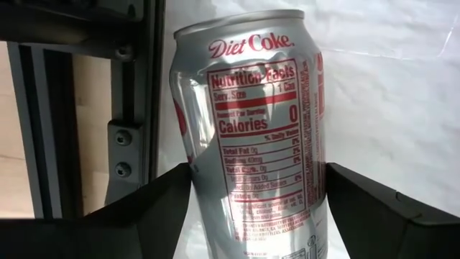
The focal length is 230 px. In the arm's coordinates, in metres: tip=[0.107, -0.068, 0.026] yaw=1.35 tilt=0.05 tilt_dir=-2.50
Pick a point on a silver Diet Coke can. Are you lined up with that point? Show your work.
Silver Diet Coke can: pixel (251, 137)
Going straight down, the gripper lands at: (253, 172)
Error right in the picture: about -0.003 m
Error up in the picture: about 0.026 m
Picture right, in the arm's axes = (cos(yaw), sin(yaw)) = (cos(1.35), sin(1.35)) = (0.219, 0.976)
Picture up, in the arm's axes = (-sin(yaw), cos(yaw)) = (-0.976, 0.219)
Move = error right * picture right + error up * picture up = -0.003 * (0.219, 0.976) + 0.026 * (-0.976, 0.219) = (-0.026, 0.003) m
Goal = tip + move = (0.107, -0.068) + (-0.026, 0.003) = (0.081, -0.065) m
Distance to move = sqrt((-0.026)^2 + 0.003^2) = 0.026 m
Lined up (within 0.02 m)? 0.026 >= 0.02, so no
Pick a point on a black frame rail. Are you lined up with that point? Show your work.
Black frame rail: pixel (133, 108)
Going straight down, the gripper lands at: (253, 172)
Error right in the picture: about -0.064 m
Error up in the picture: about 0.026 m
Picture right, in the arm's axes = (cos(yaw), sin(yaw)) = (cos(1.35), sin(1.35)) = (0.219, 0.976)
Picture up, in the arm's axes = (-sin(yaw), cos(yaw)) = (-0.976, 0.219)
Move = error right * picture right + error up * picture up = -0.064 * (0.219, 0.976) + 0.026 * (-0.976, 0.219) = (-0.039, -0.057) m
Goal = tip + move = (0.107, -0.068) + (-0.039, -0.057) = (0.068, -0.125) m
Distance to move = sqrt((-0.039)^2 + (-0.057)^2) = 0.069 m
Lined up (within 0.02 m)? 0.069 >= 0.02, so no
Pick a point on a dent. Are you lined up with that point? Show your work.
Dent: pixel (188, 125)
Going straight down, the gripper lands at: (253, 172)
Error right in the picture: about -0.026 m
Error up in the picture: about 0.028 m
Picture right, in the arm's axes = (cos(yaw), sin(yaw)) = (cos(1.35), sin(1.35)) = (0.219, 0.976)
Picture up, in the arm's axes = (-sin(yaw), cos(yaw)) = (-0.976, 0.219)
Move = error right * picture right + error up * picture up = -0.026 * (0.219, 0.976) + 0.028 * (-0.976, 0.219) = (-0.033, -0.019) m
Goal = tip + move = (0.107, -0.068) + (-0.033, -0.019) = (0.074, -0.087) m
Distance to move = sqrt((-0.033)^2 + (-0.019)^2) = 0.038 m
Lined up (within 0.02 m)? 0.038 >= 0.02, so no
